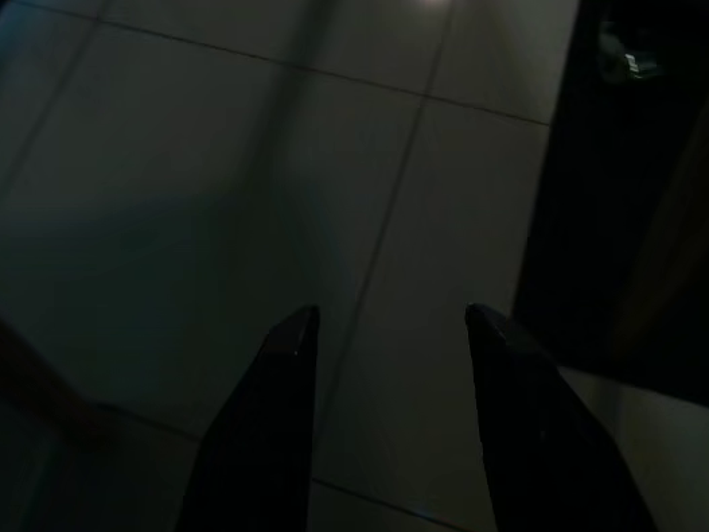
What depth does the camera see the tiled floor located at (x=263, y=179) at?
809 millimeters

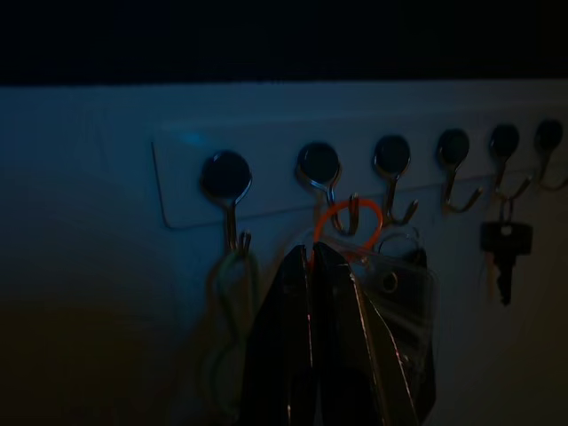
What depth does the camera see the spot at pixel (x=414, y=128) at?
170 millimeters

